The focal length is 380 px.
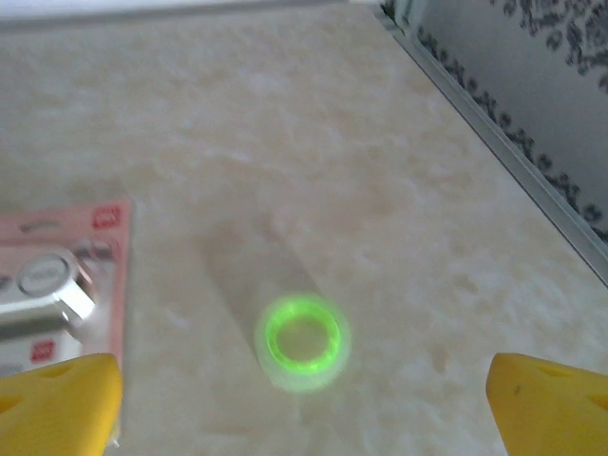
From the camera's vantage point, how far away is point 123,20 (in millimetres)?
373

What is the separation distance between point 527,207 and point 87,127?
317 millimetres

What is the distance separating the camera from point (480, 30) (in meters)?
0.36

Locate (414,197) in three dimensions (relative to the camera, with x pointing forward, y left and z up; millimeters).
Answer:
(251, -74, 23)

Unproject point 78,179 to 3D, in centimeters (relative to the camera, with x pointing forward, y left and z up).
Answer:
(24.3, 14.8, 3.5)

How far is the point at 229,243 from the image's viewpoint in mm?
221

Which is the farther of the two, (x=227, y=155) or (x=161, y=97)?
(x=161, y=97)

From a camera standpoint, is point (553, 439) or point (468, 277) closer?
point (553, 439)

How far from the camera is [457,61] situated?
0.40 meters

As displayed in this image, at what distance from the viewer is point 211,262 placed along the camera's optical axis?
0.21 metres

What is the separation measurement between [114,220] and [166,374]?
0.323 feet

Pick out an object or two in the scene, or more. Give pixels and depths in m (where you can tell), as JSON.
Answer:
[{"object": "small green ring", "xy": [302, 339]}, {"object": "red-and-white packet", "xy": [51, 294], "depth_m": 0.166}]

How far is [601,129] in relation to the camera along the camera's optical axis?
271 millimetres

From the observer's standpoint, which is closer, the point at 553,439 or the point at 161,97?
the point at 553,439

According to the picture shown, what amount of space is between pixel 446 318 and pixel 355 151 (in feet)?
0.44

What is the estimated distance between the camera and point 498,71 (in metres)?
0.35

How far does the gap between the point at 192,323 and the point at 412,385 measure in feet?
0.37

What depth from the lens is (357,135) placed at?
11.25 inches
